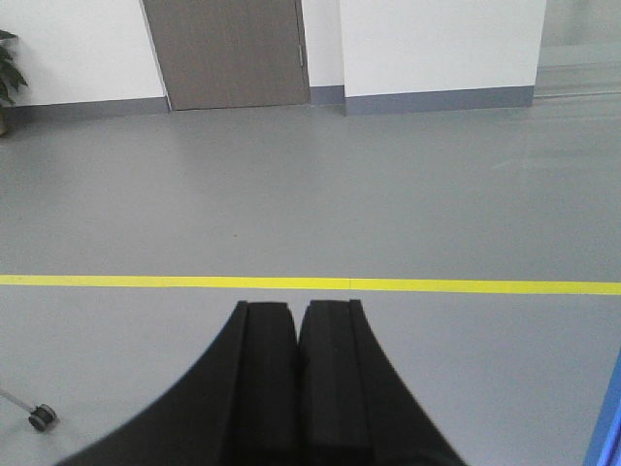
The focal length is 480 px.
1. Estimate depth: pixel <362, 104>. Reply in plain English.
The distance between the lens and pixel <362, 104> is 8.7ft.
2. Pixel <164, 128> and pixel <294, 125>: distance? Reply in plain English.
Taking depth into account, pixel <164, 128> and pixel <294, 125> are 2.7ft apart.
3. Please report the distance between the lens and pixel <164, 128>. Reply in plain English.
Judging by eye, pixel <164, 128> is 9.5ft from the camera.
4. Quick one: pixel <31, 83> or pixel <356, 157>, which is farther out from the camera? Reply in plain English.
Of pixel <356, 157> and pixel <31, 83>, the one with the larger depth is pixel <31, 83>.
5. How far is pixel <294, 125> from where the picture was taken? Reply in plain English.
Measured from the camera, pixel <294, 125> is 8.8ft away.
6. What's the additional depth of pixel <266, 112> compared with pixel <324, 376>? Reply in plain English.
Compared with pixel <324, 376>, pixel <266, 112> is farther from the lens by 9.2ft.
